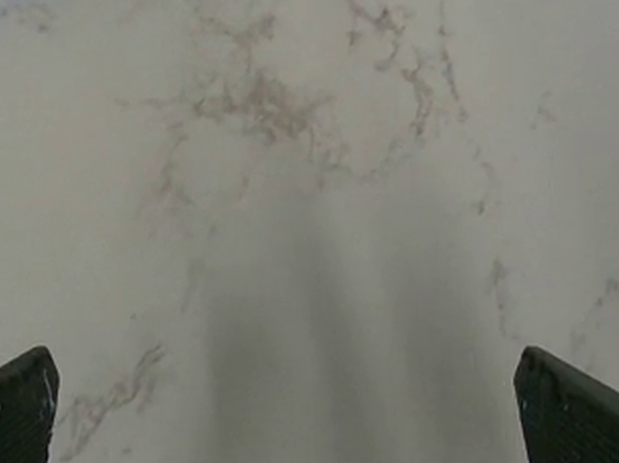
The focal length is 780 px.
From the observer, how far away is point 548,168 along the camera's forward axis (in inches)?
8.95

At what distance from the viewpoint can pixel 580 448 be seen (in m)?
0.117

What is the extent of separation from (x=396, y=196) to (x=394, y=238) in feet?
0.042

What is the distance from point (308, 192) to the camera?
0.743 ft

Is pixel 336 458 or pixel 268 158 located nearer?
pixel 336 458

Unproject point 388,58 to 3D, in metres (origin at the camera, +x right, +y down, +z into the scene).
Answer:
(0.024, -0.052, 0.239)

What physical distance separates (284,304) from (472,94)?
0.084 m

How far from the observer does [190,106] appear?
23.6 centimetres

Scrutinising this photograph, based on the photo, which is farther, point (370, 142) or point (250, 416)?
point (370, 142)

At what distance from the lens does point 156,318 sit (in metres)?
0.216

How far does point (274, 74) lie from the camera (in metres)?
0.238

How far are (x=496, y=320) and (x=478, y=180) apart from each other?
0.135 feet

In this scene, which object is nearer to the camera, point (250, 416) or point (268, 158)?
point (250, 416)

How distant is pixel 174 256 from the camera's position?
222mm

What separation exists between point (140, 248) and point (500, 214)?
4.05 inches

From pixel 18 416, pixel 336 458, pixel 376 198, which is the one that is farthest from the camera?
pixel 376 198

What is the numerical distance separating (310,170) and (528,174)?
6.3 centimetres

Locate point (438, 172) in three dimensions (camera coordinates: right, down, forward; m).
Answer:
(0.037, -0.017, 0.228)

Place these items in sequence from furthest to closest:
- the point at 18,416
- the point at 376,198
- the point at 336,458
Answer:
1. the point at 376,198
2. the point at 336,458
3. the point at 18,416

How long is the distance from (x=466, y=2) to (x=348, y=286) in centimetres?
9.8

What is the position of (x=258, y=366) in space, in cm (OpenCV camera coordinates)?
(-1.4, 3.7, 21.1)

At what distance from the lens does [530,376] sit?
0.143 meters

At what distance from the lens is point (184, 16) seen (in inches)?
9.65
